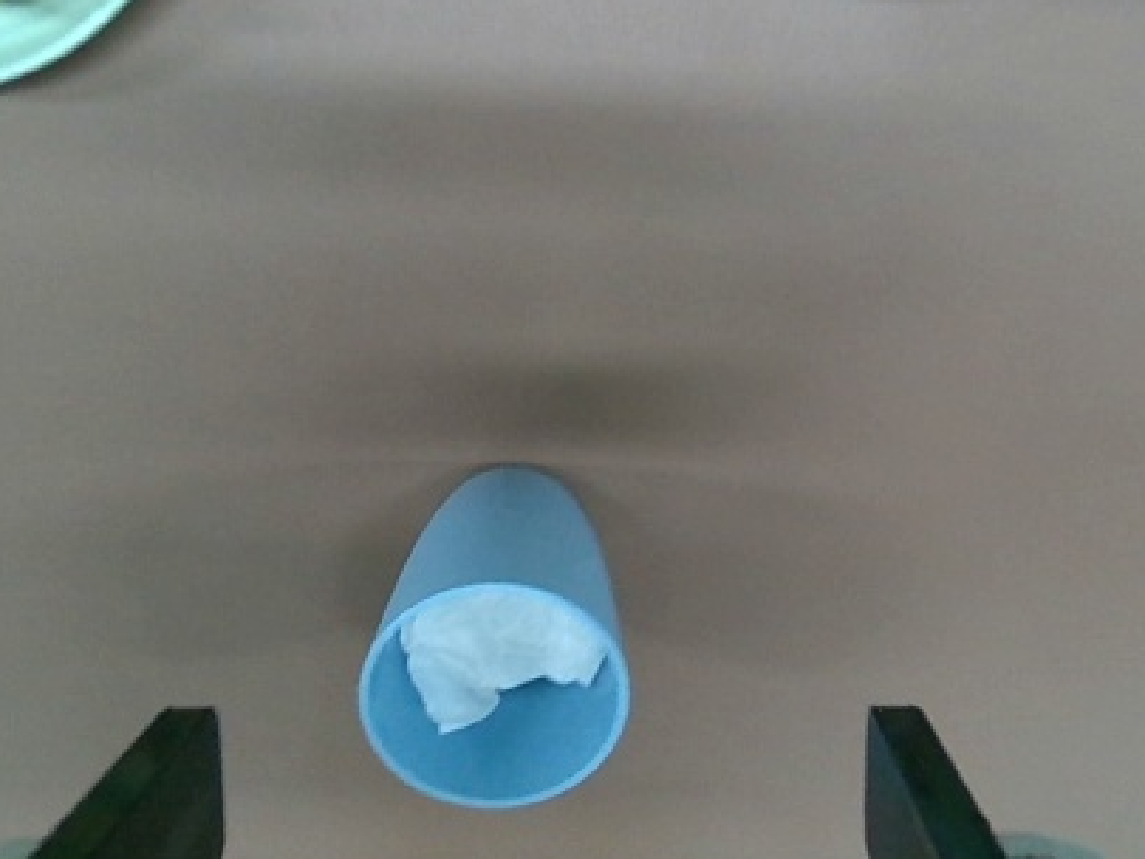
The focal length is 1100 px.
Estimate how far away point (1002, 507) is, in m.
0.42
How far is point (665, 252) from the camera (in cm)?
38.7
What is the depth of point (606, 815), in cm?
46.5
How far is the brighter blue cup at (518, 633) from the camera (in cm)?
36.2
